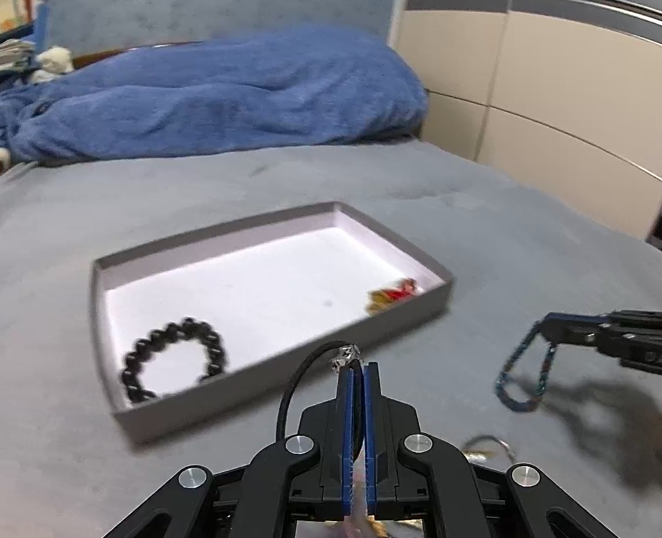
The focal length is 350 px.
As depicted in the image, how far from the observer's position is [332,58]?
0.97 meters

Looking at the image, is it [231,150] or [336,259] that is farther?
[231,150]

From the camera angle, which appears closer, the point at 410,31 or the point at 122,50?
the point at 122,50

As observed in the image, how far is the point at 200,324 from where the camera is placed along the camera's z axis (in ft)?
0.83

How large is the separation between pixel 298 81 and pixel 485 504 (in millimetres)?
1114

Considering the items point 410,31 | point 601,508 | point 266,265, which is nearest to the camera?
point 601,508

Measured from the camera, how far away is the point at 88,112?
678mm

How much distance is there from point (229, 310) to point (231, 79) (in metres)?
0.91

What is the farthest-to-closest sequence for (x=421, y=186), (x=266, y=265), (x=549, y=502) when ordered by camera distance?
1. (x=421, y=186)
2. (x=266, y=265)
3. (x=549, y=502)

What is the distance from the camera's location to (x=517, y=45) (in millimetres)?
1125

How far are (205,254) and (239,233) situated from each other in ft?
0.14

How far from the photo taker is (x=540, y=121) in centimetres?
115.2

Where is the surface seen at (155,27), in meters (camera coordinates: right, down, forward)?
(-0.845, -1.135, 1.170)

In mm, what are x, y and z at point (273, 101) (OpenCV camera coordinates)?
(-176, -490, 923)

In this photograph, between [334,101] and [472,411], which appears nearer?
[472,411]

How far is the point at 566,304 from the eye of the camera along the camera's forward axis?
34.6 centimetres

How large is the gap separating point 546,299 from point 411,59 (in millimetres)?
1886

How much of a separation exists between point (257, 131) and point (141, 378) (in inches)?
32.44

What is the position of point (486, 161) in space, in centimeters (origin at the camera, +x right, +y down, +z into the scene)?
(72.5, -52.3, 146.9)

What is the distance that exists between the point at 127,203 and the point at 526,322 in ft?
1.92

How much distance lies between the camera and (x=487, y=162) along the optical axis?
1.46 metres

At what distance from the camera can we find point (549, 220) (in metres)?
0.59

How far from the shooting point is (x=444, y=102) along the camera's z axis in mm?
1604
